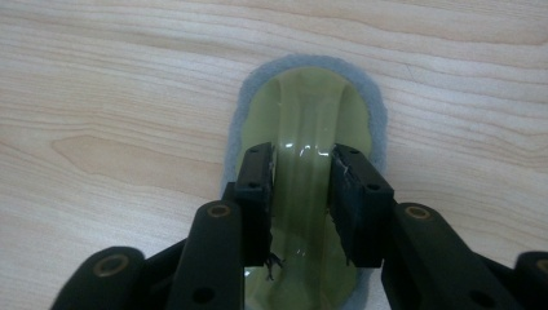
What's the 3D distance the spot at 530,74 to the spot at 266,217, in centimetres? 17.8 cm
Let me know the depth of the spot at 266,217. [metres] 0.078 m
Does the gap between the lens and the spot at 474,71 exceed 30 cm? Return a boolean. false
